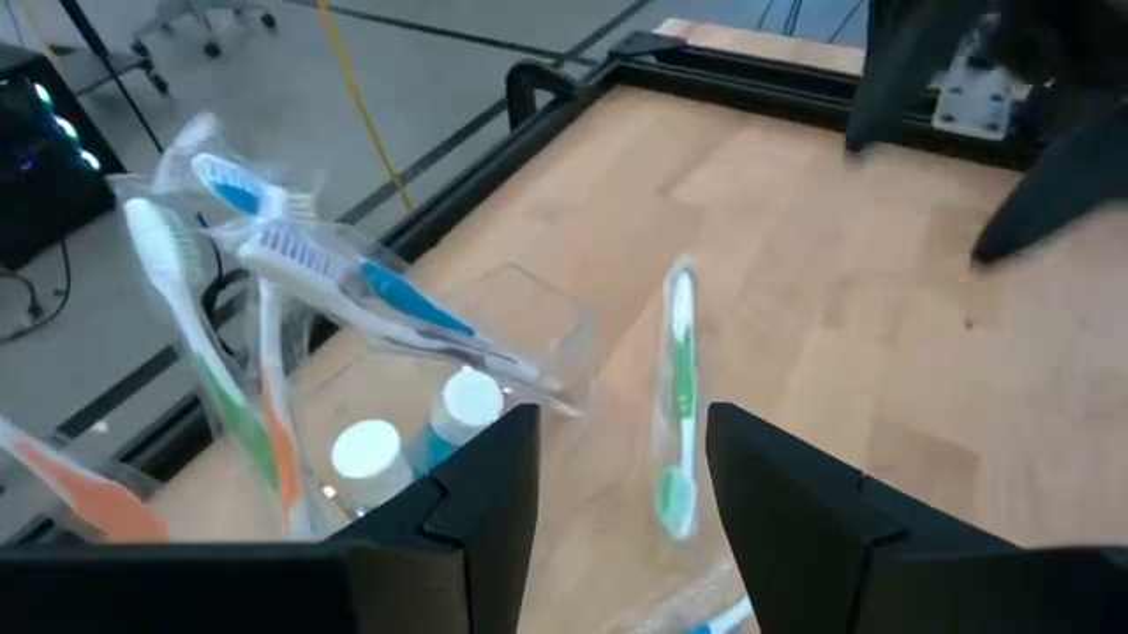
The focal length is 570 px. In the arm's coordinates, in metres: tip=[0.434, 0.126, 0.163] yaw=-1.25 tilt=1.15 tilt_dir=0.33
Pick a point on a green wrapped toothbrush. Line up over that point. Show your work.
Green wrapped toothbrush: at (675, 405)
Spot straight below the gripper: below the image
Error right in the image ≈ 0.042 m
Error up in the image ≈ 0.123 m
Image right, in the arm's axes = (cos(yaw), sin(yaw)) = (cos(-1.25), sin(-1.25)) = (0.315, -0.949)
Image up, in the arm's axes = (-sin(yaw), cos(yaw)) = (0.949, 0.315)
Move = error right × image right + error up × image up = 0.042 × (0.315, -0.949) + 0.123 × (0.949, 0.315) = (0.130, -0.001) m
New position = tip + move = (0.434, 0.126) + (0.130, -0.001) = (0.564, 0.125) m
Distance to move = √(0.130² + (-0.001)²) = 0.130 m
Lined up before the move (within 0.02 m)? 0.130 ≥ 0.02, so no
